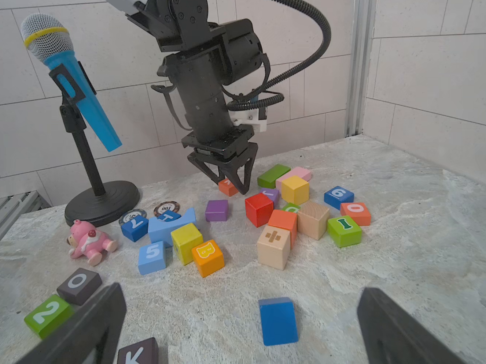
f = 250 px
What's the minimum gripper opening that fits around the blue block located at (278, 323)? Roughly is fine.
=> 31 mm
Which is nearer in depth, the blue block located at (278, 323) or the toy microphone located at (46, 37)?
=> the blue block
